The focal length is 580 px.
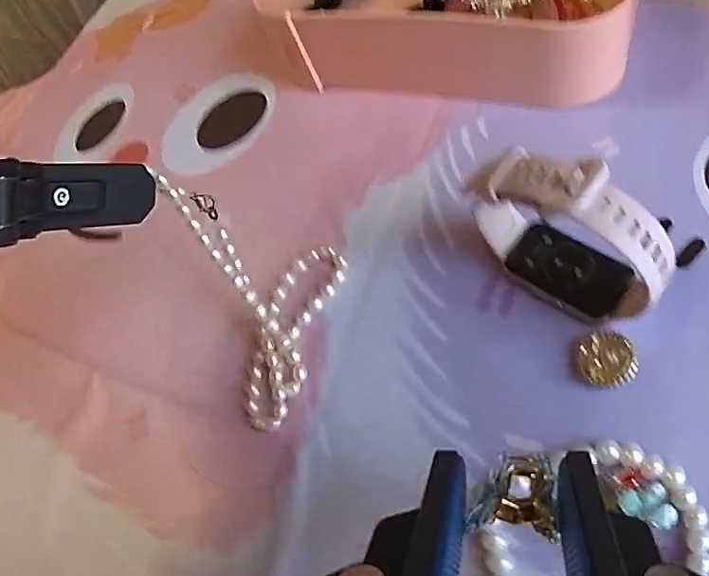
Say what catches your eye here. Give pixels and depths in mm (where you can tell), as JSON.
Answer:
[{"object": "pink rectangular plastic tray", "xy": [470, 63], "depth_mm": 226}, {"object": "small round gold pendant", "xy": [604, 360], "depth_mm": 172}, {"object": "white pearl strand necklace", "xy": [266, 309]}, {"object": "white pearl bracelet", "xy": [695, 519]}]

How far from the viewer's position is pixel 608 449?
162 millimetres

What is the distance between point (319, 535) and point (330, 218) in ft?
0.409

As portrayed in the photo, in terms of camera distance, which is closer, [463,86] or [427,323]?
[427,323]

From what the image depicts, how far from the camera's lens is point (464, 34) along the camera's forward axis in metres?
0.212

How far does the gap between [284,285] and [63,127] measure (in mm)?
249

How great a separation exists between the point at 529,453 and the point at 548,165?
0.090 metres

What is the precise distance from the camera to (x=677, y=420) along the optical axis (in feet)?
0.525

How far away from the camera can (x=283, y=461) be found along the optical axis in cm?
20.0

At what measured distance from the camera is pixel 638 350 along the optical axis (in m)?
0.174

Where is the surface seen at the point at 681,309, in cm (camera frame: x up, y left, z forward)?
(-0.7, -11.1, 17.5)

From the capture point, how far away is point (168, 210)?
10.95 inches

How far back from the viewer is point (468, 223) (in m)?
0.218

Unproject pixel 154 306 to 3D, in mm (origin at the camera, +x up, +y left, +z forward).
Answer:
(-7, 92, 254)

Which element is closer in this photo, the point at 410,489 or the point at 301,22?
the point at 410,489

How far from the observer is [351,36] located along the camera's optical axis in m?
0.238

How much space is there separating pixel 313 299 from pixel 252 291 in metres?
0.029

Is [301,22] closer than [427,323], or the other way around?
[427,323]
